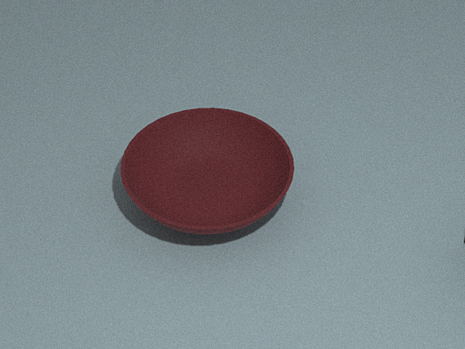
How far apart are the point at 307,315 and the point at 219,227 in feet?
0.284

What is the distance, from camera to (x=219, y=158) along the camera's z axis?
0.943 metres

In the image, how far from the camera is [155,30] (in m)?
1.064

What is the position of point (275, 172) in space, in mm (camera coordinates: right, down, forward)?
(32, -1, 915)

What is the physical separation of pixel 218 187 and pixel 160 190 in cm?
4.3

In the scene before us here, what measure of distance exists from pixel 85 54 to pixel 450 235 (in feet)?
1.159

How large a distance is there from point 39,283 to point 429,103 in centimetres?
35.3

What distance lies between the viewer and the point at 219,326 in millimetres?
833

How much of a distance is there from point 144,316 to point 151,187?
0.116m

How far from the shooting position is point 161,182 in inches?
36.40

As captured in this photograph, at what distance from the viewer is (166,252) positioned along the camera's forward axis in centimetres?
88.1

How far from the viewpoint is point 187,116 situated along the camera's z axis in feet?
3.088

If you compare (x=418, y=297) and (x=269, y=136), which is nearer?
(x=418, y=297)

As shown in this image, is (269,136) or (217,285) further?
(269,136)

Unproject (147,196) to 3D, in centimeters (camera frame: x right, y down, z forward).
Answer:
(-6.3, 1.6, 90.5)

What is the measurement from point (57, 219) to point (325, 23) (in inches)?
12.44

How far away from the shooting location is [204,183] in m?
0.925

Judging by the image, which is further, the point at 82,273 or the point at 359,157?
the point at 359,157

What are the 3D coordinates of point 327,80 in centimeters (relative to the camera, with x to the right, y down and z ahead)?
(7.9, -7.8, 101.6)

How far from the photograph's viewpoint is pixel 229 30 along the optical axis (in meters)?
1.064

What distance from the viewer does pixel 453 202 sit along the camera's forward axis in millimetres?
916
